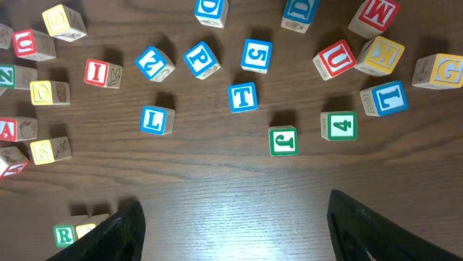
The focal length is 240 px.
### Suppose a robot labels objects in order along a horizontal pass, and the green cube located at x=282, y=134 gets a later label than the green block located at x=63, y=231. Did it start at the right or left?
left

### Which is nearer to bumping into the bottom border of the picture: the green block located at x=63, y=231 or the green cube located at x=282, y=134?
the green block

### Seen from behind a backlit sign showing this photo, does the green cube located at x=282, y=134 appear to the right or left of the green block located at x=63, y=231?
left

